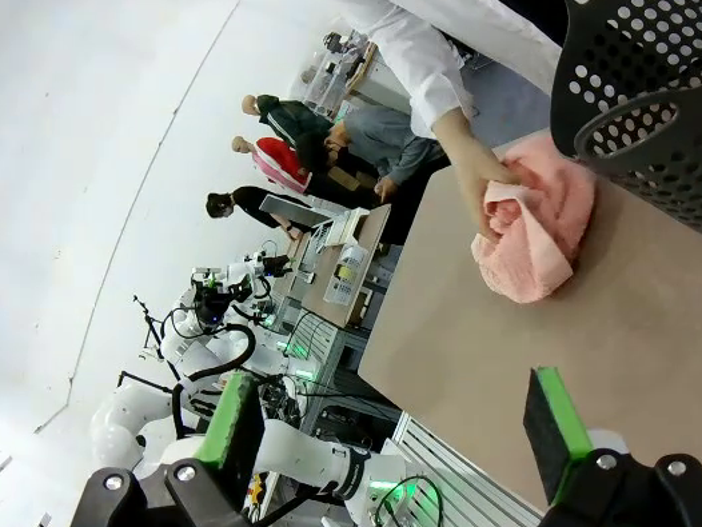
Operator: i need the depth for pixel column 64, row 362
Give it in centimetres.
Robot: 343.8
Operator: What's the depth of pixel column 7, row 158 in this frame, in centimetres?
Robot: 315.3
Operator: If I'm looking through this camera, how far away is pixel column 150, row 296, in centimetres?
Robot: 365.5
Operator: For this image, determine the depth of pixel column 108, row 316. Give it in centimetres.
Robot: 355.4
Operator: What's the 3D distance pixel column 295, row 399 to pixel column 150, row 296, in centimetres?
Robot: 205.9
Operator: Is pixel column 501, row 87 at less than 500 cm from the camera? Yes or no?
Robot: Yes
